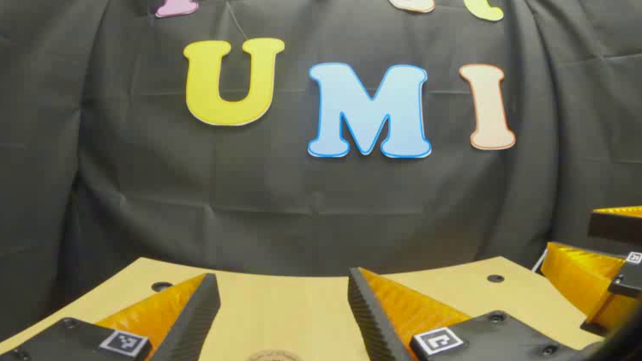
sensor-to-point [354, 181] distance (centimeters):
92.1
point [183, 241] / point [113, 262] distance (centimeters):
39.3
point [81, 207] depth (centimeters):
81.6
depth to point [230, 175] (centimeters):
88.5
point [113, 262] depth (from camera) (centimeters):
85.7
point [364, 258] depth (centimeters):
95.1
